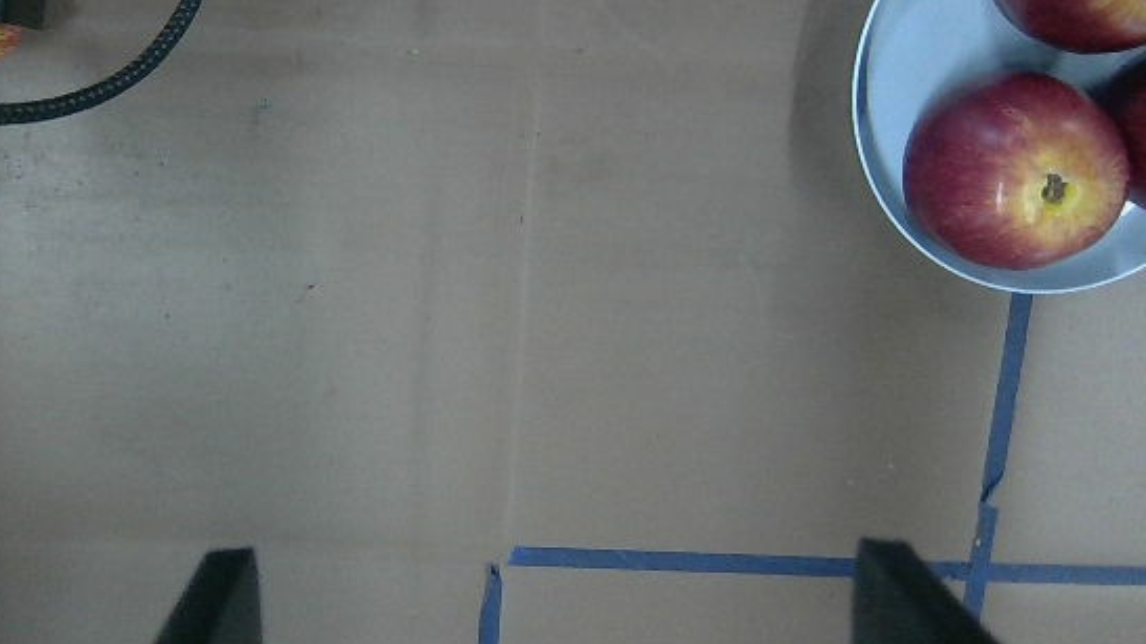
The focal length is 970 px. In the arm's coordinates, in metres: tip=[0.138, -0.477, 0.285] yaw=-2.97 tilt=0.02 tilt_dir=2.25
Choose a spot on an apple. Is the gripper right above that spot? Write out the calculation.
Apple: at (1016, 162)
Spot straight below the gripper: (500, 274)
Offset right in the picture ≈ 0.193 m
Offset up in the picture ≈ 0.051 m
Picture right, in the arm's axes = (cos(yaw), sin(yaw)) = (cos(-2.97), sin(-2.97)) = (-0.985, -0.171)
Picture up, in the arm's axes = (-sin(yaw), cos(yaw)) = (0.171, -0.985)
Move = offset right · picture right + offset up · picture up = 0.193 · (-0.985, -0.171) + 0.051 · (0.171, -0.985) = (-0.181, -0.083) m
Target = tip + move = (0.138, -0.477) + (-0.181, -0.083) = (-0.043, -0.560) m
Distance to move = √((-0.181)² + (-0.083)²) = 0.199 m
Lined up (within 0.02 m)? 0.199 ≥ 0.02, so no
